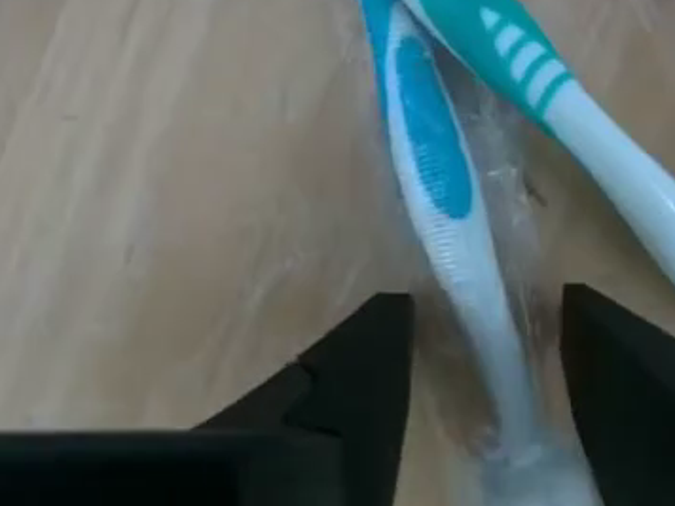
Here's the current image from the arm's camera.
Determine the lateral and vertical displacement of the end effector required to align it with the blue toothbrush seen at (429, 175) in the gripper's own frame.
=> To face the blue toothbrush seen at (429, 175) head-on, the hand should translate 9mm left and 30mm up.
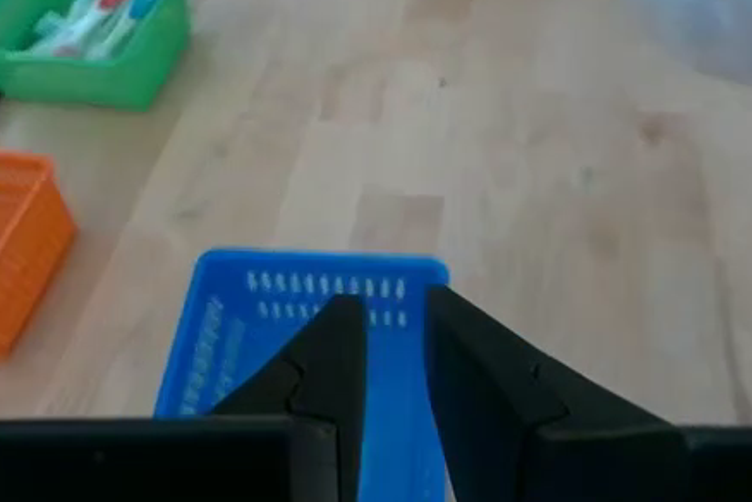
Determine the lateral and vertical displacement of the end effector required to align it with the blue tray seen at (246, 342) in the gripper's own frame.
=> To face the blue tray seen at (246, 342) head-on, the hand should translate 57mm left and 103mm down.
